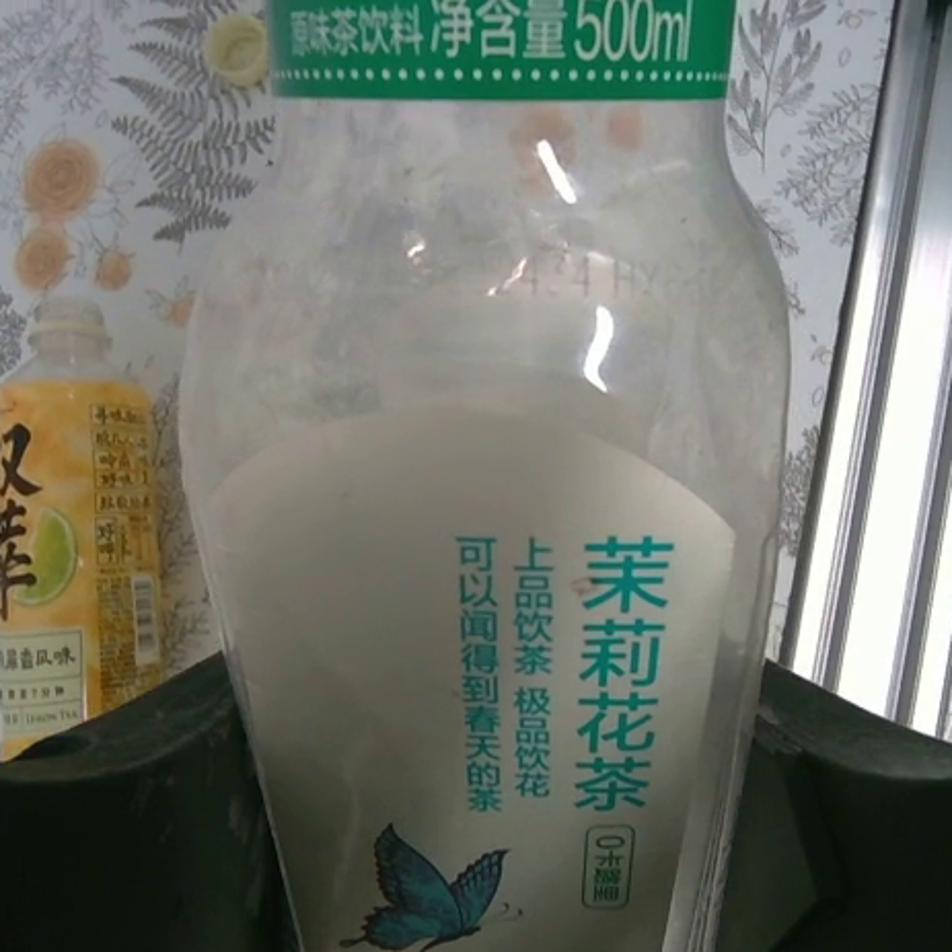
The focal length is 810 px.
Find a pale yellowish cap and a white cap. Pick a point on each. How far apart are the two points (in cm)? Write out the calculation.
Pale yellowish cap: pixel (235, 40), depth ≈ 38.4 cm
White cap: pixel (66, 313), depth ≈ 35.2 cm
Gap across the image ≈ 15.3 cm
Depth gap = 38.4 - 35.2 = 3.2 cm
Total distance = √(gap across the image² + depth gap²) = √(15.3² + 3.2²) = 15.6 cm
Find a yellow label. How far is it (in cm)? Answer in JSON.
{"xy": [75, 443], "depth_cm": 31.7}
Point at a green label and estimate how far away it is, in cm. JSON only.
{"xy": [340, 50], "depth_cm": 6.2}
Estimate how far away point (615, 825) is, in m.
0.074
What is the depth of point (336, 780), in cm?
7.8
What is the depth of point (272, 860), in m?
0.091
